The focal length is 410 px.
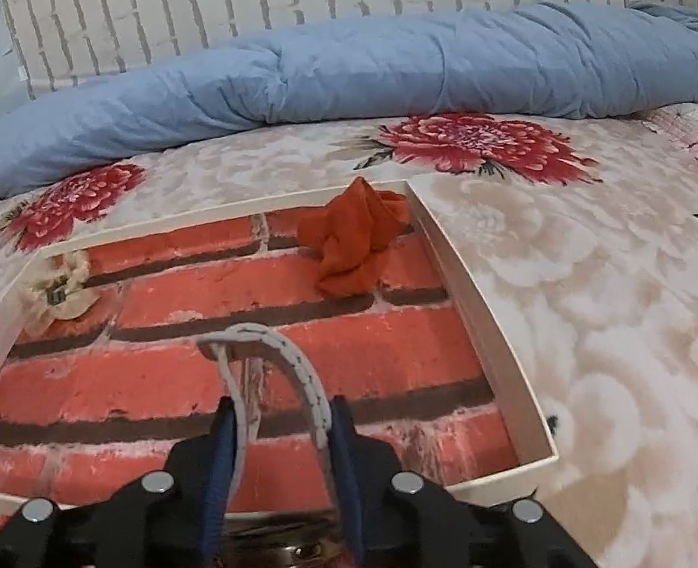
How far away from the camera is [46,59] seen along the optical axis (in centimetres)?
77.9

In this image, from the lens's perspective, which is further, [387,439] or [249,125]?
[249,125]

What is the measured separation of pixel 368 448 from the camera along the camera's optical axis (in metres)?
0.092

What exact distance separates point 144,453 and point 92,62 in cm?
111.6

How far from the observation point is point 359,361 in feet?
0.694

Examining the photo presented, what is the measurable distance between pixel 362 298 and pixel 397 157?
0.243m

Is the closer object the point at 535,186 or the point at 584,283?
the point at 584,283

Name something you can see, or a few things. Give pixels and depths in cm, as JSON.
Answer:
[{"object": "white-strapped watch", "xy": [310, 384], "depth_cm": 11.1}]

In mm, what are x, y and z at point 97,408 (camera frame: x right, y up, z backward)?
(-140, -71, -189)

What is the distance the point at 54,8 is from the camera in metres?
0.691

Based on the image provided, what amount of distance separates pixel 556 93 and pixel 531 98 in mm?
46

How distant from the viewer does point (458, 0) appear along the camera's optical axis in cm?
80.8

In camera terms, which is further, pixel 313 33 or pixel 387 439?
pixel 313 33

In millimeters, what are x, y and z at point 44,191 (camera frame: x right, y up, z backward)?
(-533, 175, -558)

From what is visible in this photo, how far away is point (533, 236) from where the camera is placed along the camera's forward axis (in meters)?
0.279

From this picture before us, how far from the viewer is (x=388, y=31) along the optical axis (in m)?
0.580

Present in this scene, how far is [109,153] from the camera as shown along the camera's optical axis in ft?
1.848

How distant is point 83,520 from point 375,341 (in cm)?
17.9
